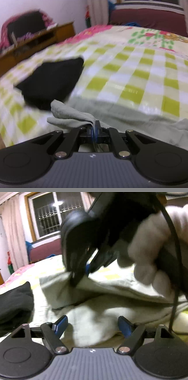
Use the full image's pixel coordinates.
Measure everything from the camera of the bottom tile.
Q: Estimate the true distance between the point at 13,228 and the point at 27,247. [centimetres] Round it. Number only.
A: 63
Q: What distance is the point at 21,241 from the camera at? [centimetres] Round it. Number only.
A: 188
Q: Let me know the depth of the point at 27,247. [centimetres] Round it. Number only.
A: 203
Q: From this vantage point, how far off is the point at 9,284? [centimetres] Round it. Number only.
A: 65
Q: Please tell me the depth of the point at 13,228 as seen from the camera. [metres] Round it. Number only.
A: 1.71
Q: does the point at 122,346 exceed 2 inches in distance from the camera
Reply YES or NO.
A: YES
